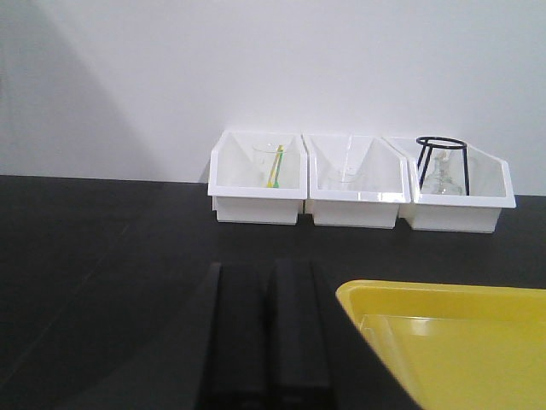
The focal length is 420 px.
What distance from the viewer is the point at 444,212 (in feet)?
2.187

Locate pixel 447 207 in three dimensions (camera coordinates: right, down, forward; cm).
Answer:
(28.6, 3.3, 65.9)

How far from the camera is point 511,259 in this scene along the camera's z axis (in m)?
0.598

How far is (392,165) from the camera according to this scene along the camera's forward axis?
703 millimetres

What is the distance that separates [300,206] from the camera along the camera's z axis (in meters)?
0.689

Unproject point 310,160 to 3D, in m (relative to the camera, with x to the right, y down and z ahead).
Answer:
(0.074, -0.043, 0.667)

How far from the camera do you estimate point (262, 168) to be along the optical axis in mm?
819

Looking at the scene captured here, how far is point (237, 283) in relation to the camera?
104 mm

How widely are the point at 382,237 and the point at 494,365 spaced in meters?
0.276

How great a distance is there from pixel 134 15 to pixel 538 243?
787 mm

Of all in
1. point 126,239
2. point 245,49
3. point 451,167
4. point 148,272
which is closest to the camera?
point 148,272

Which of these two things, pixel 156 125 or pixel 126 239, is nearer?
pixel 126 239

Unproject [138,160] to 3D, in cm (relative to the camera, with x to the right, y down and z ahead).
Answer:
(-25.9, -5.5, 87.0)

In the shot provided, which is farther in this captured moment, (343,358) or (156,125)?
(156,125)

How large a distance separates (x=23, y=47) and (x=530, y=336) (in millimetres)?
916

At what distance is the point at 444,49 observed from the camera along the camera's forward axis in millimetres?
798

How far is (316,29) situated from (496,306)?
561 mm

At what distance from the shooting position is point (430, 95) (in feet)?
2.707

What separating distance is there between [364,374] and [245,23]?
79.2 cm

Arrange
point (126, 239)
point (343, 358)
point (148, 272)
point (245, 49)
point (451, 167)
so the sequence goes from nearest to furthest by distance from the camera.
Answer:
1. point (343, 358)
2. point (148, 272)
3. point (126, 239)
4. point (451, 167)
5. point (245, 49)

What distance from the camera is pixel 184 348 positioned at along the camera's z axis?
0.076 metres

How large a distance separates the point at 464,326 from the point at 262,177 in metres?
0.451

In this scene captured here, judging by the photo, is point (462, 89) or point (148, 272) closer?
point (148, 272)
